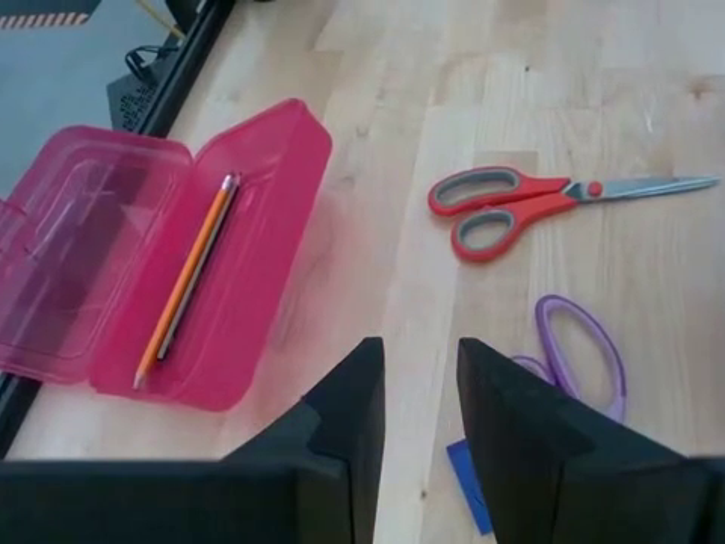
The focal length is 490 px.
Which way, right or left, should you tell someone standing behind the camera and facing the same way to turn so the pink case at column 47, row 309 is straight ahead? left
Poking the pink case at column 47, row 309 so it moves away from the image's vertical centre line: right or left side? right
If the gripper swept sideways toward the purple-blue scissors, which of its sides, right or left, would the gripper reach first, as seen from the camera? left
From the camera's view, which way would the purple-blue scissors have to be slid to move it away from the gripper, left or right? right
